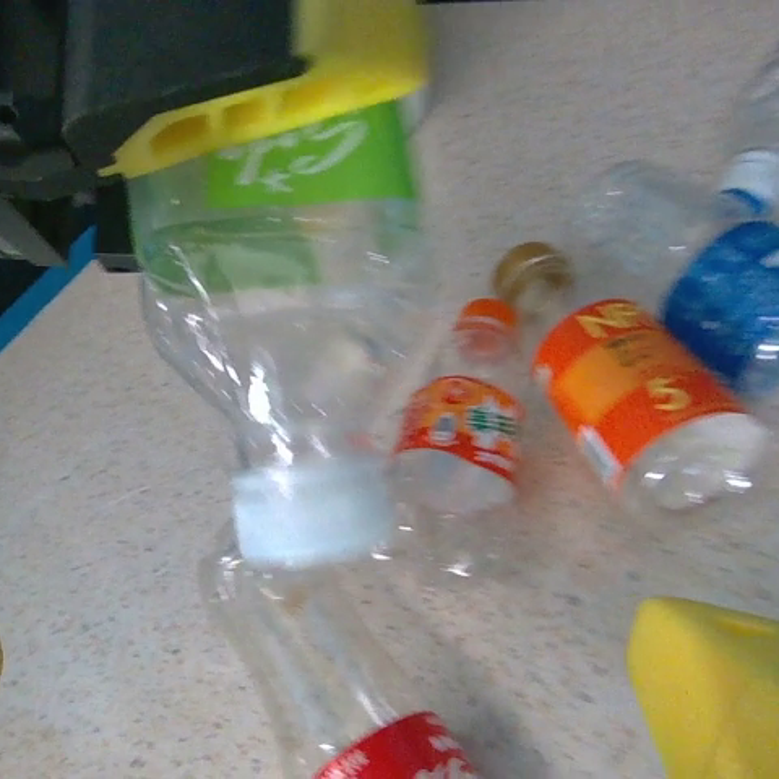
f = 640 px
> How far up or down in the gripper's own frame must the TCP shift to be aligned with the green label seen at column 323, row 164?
6 centimetres up
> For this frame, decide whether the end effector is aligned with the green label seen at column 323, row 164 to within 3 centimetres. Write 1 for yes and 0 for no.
0
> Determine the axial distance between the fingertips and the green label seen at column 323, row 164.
about 5 centimetres
